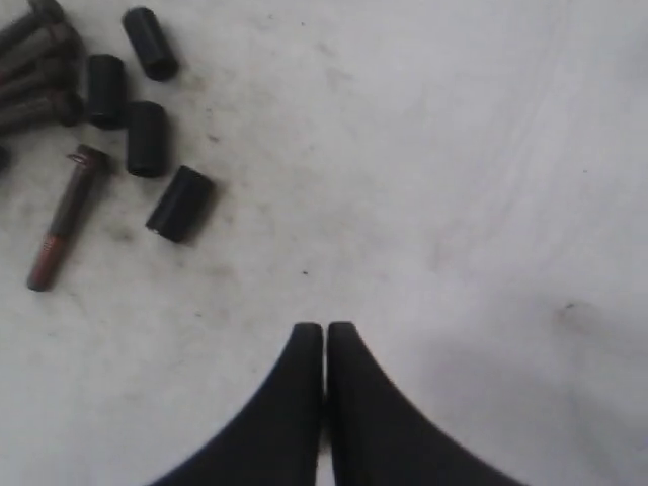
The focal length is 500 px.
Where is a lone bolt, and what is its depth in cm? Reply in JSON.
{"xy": [66, 217], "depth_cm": 24.3}
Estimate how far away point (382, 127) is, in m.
0.235
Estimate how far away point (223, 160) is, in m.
0.244
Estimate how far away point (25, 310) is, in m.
0.243
